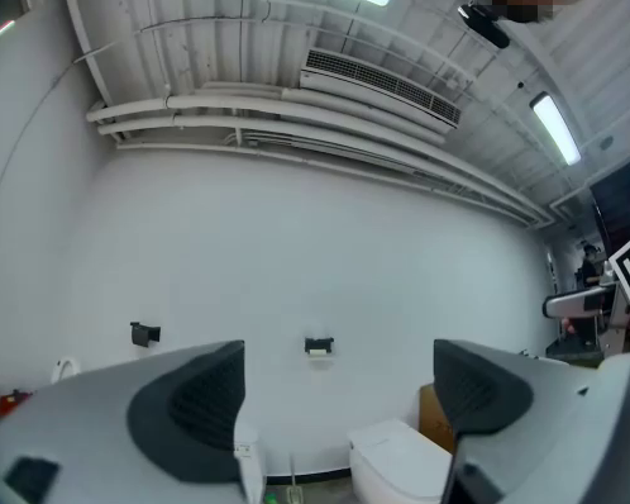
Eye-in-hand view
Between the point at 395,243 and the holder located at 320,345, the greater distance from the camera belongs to the point at 395,243.
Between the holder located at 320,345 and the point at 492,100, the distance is 2.31 m.
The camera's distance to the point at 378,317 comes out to 1.26 m.
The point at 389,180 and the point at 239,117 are 1.29 m apart.
